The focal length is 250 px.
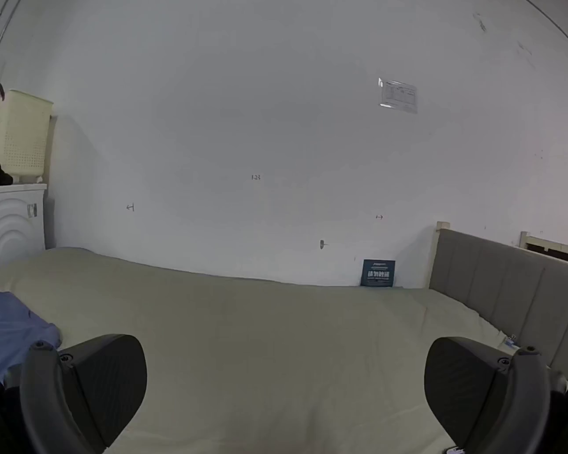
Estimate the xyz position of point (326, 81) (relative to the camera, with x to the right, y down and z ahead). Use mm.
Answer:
(201, -700, 1058)

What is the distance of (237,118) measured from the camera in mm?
1077

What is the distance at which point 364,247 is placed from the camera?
1170 mm

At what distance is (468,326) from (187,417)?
0.835 meters

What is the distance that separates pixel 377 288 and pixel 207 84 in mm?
1277

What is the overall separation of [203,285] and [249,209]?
0.398m

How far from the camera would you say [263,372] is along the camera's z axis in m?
0.502

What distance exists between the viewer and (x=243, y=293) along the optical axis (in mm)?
951

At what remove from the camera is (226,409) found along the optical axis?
38.1 centimetres

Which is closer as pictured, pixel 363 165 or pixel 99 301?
pixel 99 301

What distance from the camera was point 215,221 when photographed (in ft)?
3.736

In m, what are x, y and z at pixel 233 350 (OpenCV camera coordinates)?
(-0.128, 0.310, 0.574)

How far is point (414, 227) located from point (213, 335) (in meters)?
1.048

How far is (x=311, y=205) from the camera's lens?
1.139m

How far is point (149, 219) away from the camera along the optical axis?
1.132m

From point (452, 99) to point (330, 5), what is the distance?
852mm

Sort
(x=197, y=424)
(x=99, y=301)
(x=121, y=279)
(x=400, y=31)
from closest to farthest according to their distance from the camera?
(x=197, y=424), (x=99, y=301), (x=121, y=279), (x=400, y=31)

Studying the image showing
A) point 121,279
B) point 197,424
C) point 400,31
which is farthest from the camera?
point 400,31

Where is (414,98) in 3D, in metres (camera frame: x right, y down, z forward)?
(0.677, -0.661, 1.072)

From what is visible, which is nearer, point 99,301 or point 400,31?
point 99,301

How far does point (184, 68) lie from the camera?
1.032 m

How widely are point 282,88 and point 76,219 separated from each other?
1341 mm

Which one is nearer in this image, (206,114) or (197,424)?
(197,424)
